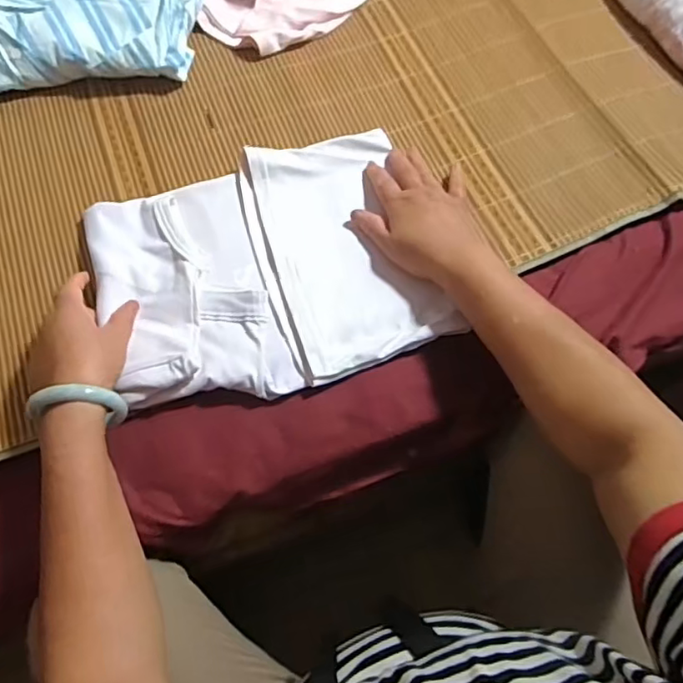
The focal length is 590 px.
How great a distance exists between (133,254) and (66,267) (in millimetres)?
83

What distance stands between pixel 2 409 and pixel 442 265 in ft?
1.403

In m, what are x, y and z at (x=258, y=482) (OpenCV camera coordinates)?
(-0.075, 0.127, 0.525)

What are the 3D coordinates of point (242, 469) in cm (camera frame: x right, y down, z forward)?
(-8.9, 11.5, 52.3)

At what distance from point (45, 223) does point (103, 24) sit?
0.799 ft

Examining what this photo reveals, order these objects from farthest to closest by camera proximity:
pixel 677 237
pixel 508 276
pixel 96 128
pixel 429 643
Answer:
pixel 96 128, pixel 677 237, pixel 508 276, pixel 429 643

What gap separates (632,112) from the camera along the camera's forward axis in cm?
66.3

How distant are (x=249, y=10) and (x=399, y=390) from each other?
1.726 ft

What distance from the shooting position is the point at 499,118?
26.95 inches

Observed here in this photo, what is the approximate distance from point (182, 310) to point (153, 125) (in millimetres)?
261

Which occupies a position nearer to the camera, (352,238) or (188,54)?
(352,238)

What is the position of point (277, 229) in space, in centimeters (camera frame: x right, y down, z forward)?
(-6.7, -11.6, 60.9)

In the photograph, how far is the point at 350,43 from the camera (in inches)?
29.09

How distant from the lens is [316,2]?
752mm

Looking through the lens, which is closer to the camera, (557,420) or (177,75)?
(557,420)

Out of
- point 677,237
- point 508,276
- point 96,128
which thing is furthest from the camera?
point 96,128

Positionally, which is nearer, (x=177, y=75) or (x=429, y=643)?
(x=429, y=643)

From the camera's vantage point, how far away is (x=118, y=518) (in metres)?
0.444

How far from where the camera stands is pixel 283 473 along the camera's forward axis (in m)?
0.536

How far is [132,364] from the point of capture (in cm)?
51.3

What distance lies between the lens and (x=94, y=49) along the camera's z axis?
658mm

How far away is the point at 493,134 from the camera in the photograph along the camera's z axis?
677 millimetres

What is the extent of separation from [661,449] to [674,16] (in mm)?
554
